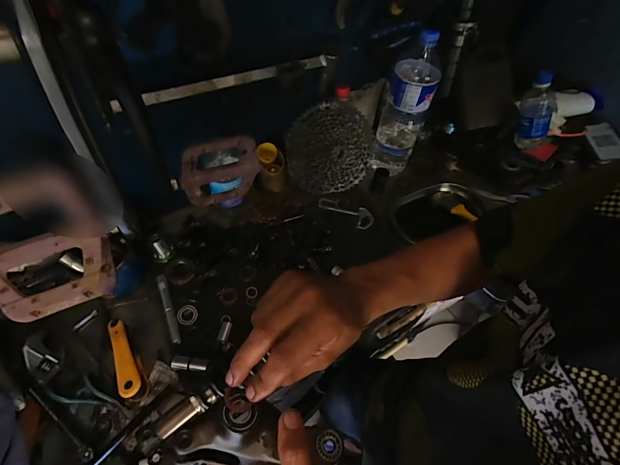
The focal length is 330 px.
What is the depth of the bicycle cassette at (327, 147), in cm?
69.9
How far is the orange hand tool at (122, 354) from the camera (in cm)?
49.4
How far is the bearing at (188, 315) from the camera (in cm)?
56.8
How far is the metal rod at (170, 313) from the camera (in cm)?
56.5
